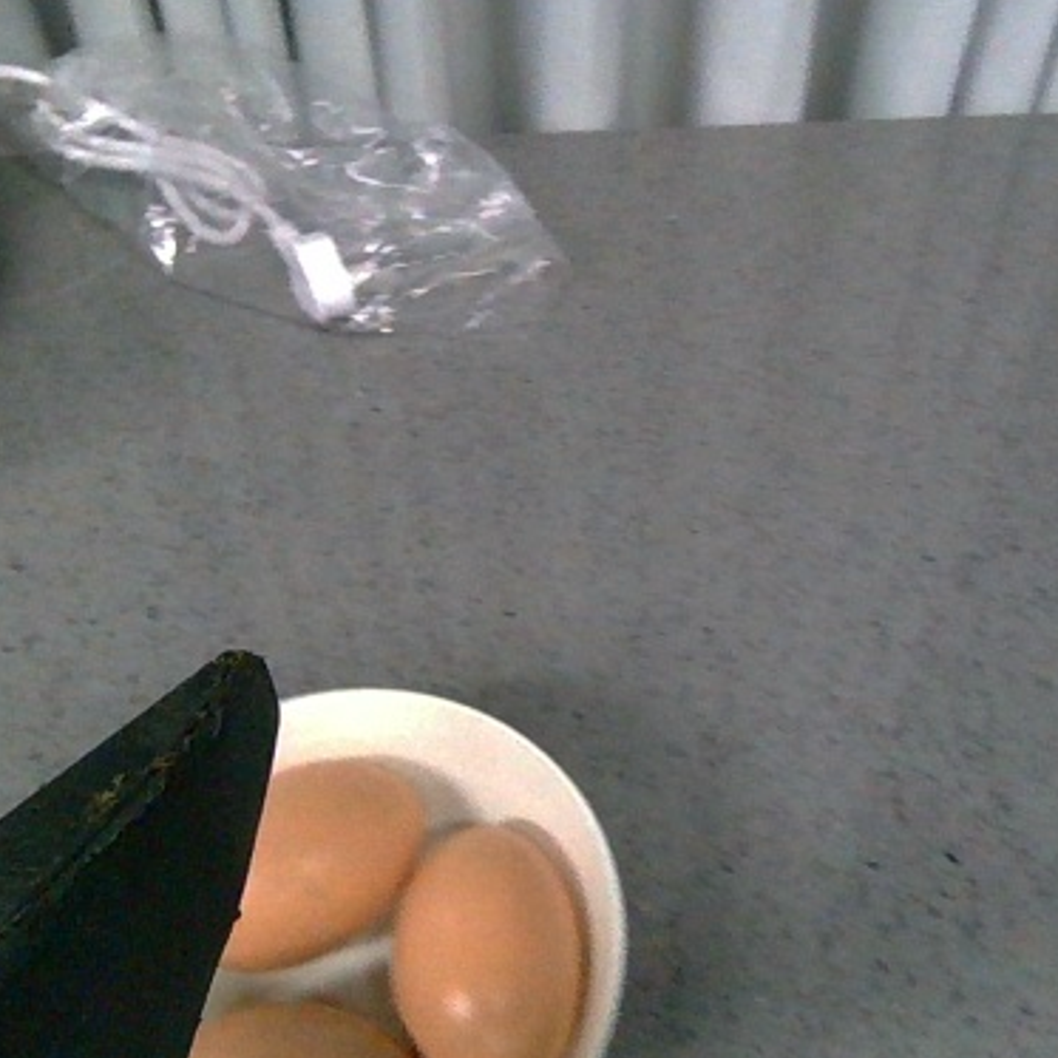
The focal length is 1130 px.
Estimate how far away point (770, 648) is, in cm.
34.3
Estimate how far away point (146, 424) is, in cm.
40.4
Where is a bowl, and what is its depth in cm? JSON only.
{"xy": [477, 770], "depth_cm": 27.1}
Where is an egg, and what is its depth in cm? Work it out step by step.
Position in the image: (489, 945)
Opposite edges: (392, 964), (582, 964)
Apparent span = 582 - 392 = 190 px
Actual span ≈ 4.0 cm
Depth = focal length × actual span / apparent span = 1130 × 4.0 / 190 = 23.8 cm
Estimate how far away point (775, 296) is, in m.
0.479
